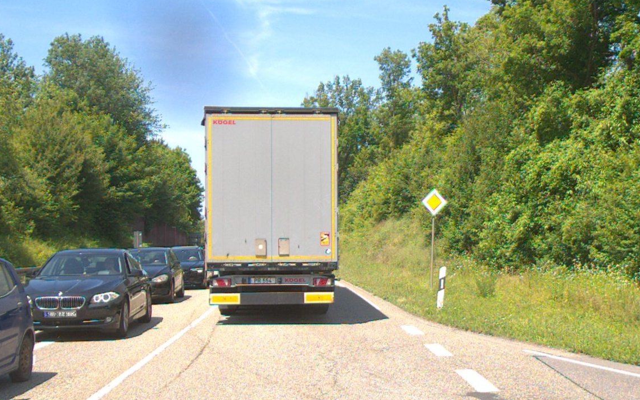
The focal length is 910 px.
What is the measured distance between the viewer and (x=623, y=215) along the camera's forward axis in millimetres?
22914

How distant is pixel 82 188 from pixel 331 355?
55.4 meters

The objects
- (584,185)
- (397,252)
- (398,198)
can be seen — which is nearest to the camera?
(584,185)

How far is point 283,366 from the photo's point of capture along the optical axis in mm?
11712

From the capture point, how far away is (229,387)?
1008cm

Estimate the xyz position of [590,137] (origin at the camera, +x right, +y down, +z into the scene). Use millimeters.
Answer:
(8218, -1795, 27568)

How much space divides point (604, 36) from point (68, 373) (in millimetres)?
26008

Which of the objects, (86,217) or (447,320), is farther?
(86,217)

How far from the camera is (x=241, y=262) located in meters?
17.1

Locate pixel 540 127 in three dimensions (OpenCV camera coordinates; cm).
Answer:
(703, -222, 2889)

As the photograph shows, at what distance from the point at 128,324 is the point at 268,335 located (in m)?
2.39

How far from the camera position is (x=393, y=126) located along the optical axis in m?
76.2

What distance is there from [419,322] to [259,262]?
3665mm

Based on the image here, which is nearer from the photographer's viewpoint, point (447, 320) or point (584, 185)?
point (447, 320)

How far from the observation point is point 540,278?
26.4 metres

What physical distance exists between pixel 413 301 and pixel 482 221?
464 inches

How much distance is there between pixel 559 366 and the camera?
465 inches

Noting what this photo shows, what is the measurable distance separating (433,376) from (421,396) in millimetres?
1311

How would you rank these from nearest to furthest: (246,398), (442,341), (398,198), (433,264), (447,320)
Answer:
(246,398) → (442,341) → (447,320) → (433,264) → (398,198)

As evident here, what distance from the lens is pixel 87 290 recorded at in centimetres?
1506

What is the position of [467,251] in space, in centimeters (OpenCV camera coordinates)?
(593, 200, 3648)

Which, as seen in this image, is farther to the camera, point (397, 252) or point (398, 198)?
point (398, 198)

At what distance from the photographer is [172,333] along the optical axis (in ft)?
53.0
